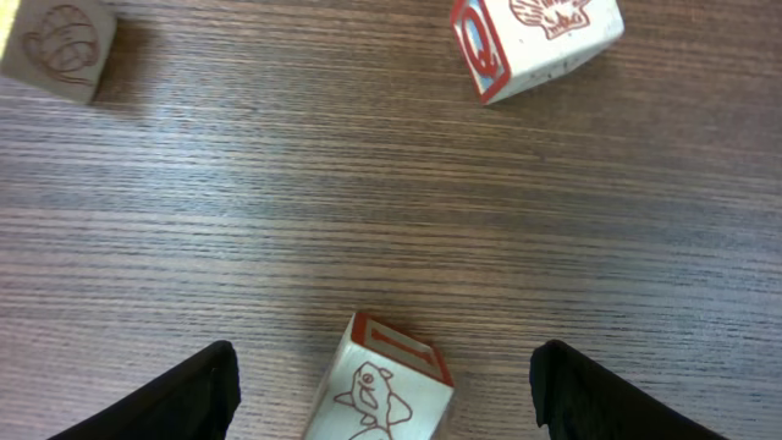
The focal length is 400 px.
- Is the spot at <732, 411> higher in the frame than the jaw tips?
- No
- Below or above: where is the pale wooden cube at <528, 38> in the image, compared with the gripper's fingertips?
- Above
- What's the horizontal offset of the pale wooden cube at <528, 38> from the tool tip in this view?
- 3.5cm right
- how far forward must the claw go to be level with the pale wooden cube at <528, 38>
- About 3.8cm
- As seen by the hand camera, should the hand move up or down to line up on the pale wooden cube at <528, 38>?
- Up
